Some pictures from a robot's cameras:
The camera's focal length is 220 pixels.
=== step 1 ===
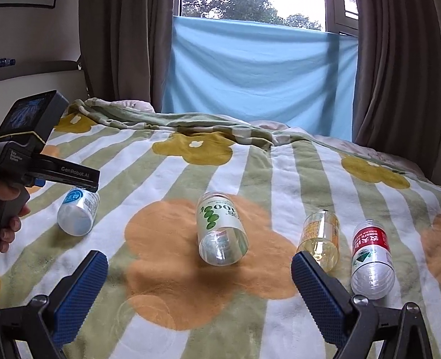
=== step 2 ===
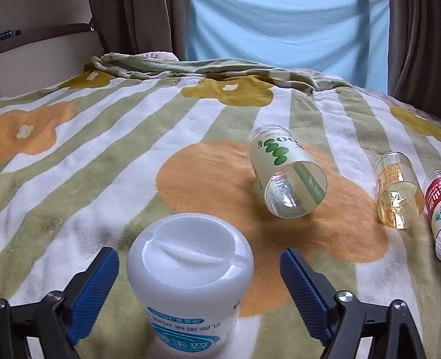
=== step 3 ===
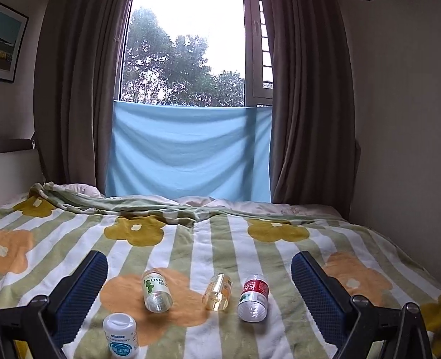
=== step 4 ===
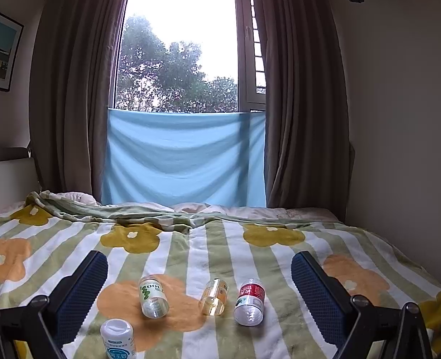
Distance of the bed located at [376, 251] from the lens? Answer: 637 millimetres.
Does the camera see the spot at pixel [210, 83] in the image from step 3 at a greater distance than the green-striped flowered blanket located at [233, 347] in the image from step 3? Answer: Yes.
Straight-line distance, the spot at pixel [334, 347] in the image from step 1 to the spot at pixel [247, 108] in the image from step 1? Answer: 1162 millimetres.
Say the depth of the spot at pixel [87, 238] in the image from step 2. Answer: 176 millimetres.
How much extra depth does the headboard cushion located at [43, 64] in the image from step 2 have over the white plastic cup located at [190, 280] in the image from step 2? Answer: 568 millimetres.
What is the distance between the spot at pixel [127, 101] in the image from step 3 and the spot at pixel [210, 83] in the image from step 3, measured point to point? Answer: 568 millimetres.
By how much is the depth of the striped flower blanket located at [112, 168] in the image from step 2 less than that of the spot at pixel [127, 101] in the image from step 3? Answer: 1044 millimetres.
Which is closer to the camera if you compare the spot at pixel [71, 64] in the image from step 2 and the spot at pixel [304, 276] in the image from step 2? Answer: The spot at pixel [304, 276] in the image from step 2.
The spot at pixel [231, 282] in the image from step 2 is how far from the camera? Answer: 80 millimetres.
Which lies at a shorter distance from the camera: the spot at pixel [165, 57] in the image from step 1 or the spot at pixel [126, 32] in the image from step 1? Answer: The spot at pixel [126, 32] in the image from step 1.
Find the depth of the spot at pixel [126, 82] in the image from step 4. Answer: 1298 millimetres.
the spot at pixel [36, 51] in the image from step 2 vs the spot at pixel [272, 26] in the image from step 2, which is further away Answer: The spot at pixel [272, 26] in the image from step 2.
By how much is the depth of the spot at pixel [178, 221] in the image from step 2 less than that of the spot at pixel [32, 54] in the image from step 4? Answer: 820 millimetres.
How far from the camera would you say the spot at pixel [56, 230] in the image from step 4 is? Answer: 711 millimetres.
